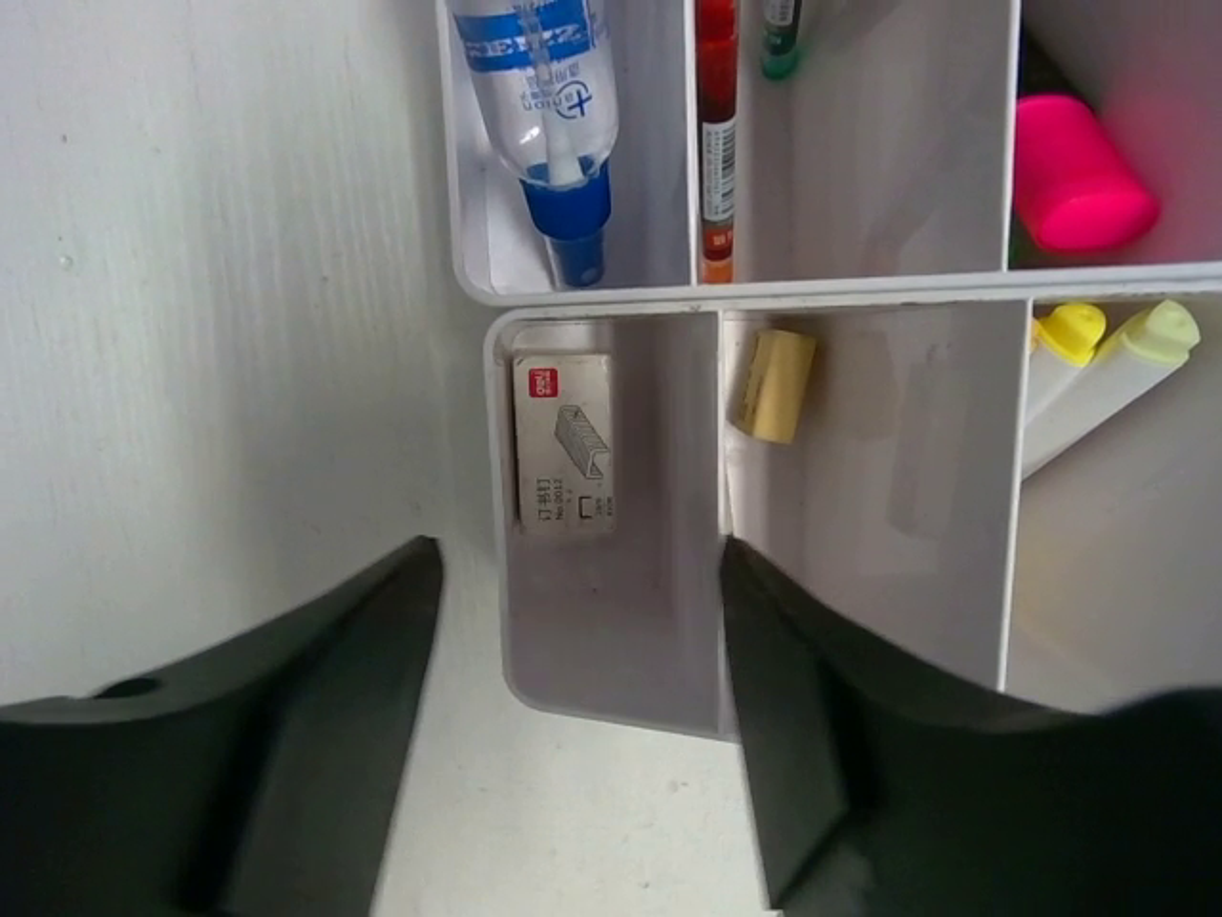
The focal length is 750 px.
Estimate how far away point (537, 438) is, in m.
0.224
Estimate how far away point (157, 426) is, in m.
0.229
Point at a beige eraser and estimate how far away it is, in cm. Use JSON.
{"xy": [783, 358], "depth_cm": 21.7}
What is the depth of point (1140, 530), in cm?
16.2
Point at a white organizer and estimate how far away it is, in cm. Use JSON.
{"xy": [871, 239], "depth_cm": 17.4}
